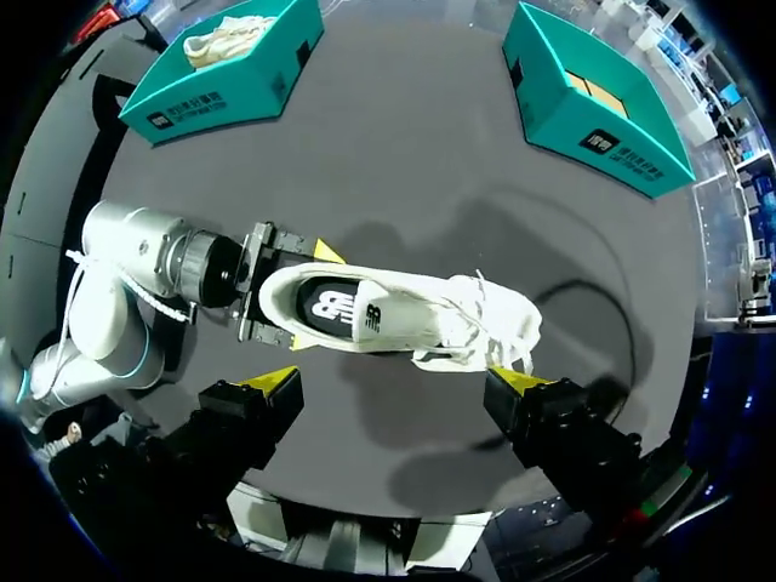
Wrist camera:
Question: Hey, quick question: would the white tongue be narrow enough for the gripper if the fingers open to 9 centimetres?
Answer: yes

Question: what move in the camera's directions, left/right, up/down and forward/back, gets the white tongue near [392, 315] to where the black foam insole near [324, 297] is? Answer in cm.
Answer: 7.1 left / 1.2 up / 4.8 forward

